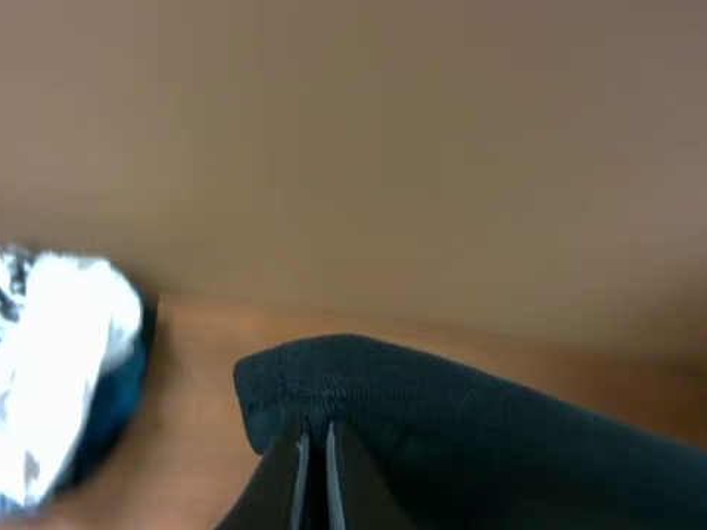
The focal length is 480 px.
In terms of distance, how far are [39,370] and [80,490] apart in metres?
0.152

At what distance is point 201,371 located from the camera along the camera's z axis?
611 mm

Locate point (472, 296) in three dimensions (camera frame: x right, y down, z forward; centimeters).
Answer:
(17.2, 4.7, 71.4)

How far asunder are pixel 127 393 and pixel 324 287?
291 millimetres

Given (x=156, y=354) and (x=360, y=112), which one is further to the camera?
(x=156, y=354)

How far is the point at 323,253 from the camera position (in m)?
0.621

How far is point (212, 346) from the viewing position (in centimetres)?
64.1

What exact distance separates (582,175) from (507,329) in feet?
0.999

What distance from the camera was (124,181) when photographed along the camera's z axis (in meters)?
0.512

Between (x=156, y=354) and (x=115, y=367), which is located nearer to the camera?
(x=115, y=367)

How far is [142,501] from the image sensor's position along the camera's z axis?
48.6cm

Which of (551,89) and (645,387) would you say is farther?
(645,387)

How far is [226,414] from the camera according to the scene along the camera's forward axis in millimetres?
583

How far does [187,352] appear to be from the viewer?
62.3 centimetres

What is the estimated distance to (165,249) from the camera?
1.947ft

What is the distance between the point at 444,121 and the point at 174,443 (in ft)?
1.520

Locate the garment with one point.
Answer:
[514, 440]

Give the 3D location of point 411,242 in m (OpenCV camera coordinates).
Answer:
(0.073, -0.029, 0.618)
